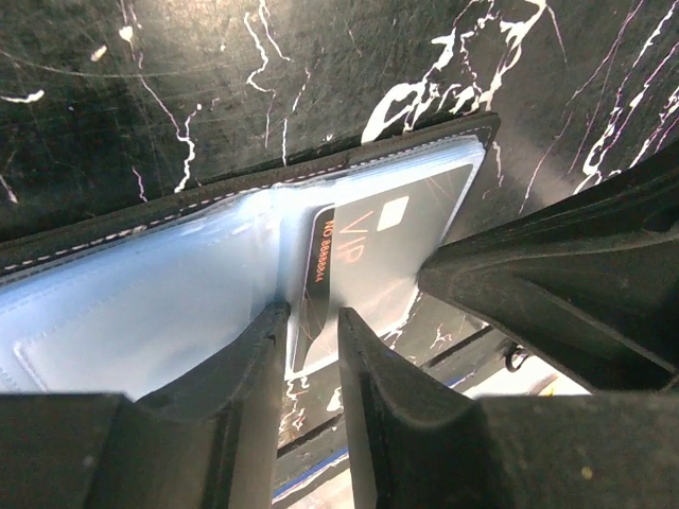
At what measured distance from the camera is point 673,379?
12.7 centimetres

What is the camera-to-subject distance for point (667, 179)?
0.394ft

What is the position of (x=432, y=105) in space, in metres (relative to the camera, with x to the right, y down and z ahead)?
(0.025, -0.041, 0.128)

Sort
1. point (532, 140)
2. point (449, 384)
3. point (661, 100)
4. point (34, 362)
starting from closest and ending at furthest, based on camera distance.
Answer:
point (34, 362)
point (532, 140)
point (661, 100)
point (449, 384)

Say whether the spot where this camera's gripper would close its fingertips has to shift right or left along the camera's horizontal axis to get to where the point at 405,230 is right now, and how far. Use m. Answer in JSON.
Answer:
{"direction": "right", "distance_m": 0.031}

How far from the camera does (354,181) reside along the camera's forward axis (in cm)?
12.0

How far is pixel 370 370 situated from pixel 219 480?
4.0cm

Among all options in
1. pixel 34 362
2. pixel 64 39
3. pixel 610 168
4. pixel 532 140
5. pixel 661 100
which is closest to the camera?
pixel 64 39

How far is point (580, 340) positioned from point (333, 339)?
3.23 inches

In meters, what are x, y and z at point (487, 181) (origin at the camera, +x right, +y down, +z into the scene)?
(0.057, -0.028, 0.179)

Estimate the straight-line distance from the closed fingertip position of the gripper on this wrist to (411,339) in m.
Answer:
0.12

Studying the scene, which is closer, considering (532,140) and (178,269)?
(178,269)

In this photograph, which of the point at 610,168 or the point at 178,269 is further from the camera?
the point at 610,168

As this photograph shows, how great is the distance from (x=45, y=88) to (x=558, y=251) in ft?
0.42

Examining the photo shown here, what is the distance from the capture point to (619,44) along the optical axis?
16.5 centimetres

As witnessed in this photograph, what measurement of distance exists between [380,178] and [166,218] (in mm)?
56

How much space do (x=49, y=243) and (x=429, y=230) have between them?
0.11 metres

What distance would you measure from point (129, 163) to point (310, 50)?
1.68 inches

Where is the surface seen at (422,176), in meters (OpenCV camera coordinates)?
(0.024, -0.022, 0.133)

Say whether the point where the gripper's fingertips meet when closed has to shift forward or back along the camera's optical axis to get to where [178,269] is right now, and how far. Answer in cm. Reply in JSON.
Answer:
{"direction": "back", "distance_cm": 4.4}

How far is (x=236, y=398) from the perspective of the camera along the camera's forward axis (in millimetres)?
74

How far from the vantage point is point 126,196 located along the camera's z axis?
91mm

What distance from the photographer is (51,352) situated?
96mm

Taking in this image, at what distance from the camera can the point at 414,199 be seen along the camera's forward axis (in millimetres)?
139

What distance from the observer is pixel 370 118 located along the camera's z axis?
0.12 meters

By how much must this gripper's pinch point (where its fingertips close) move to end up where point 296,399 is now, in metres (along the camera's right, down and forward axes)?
(-0.011, 0.051, 0.073)

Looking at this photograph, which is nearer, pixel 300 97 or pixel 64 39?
pixel 64 39
